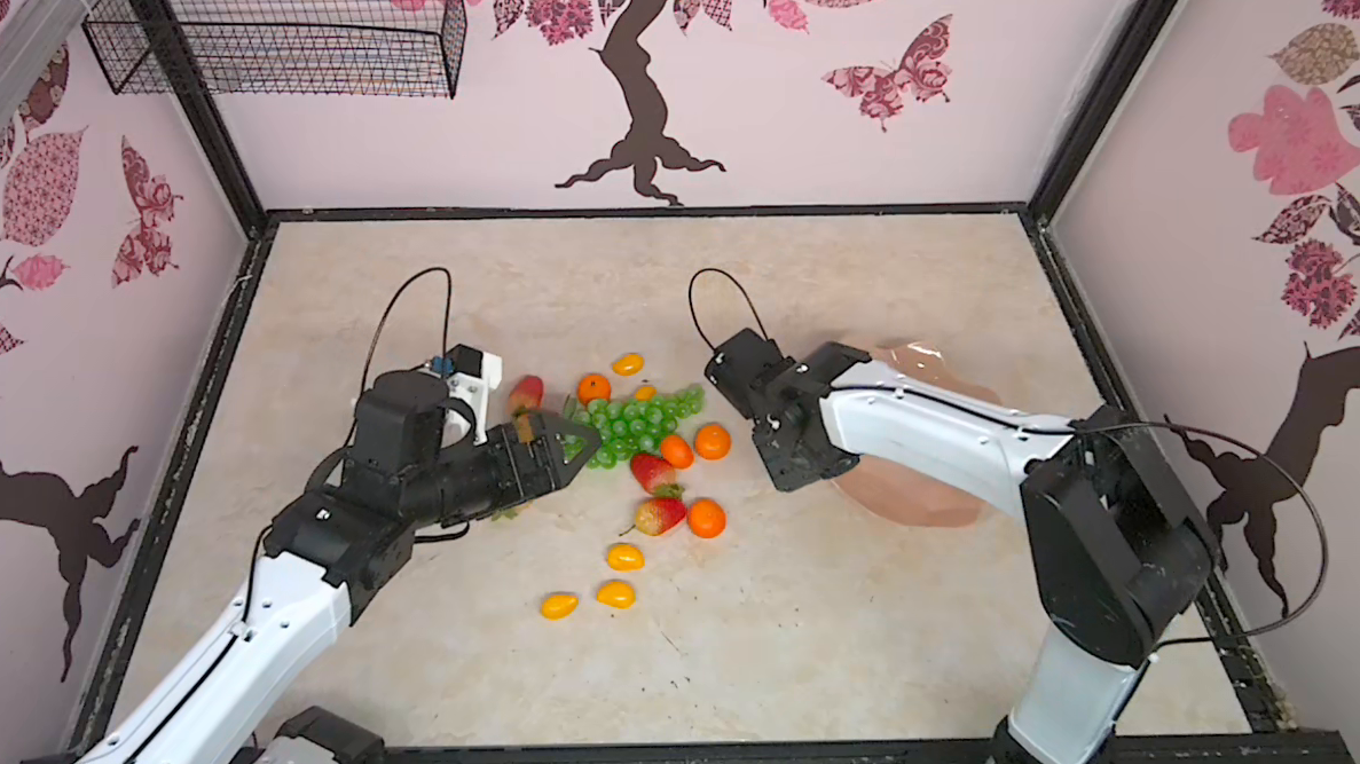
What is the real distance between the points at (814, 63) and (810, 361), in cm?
55.4
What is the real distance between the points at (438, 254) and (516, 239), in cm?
11.4
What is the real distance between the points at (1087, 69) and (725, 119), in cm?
48.6
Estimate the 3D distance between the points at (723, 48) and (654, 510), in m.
0.588
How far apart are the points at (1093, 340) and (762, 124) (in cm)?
54.9
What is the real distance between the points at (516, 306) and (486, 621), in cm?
41.7
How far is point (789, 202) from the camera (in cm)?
126.7
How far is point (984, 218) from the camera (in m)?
1.239
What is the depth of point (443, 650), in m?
0.849
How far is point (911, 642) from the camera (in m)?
0.850
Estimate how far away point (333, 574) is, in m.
0.538
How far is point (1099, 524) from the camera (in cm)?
48.1
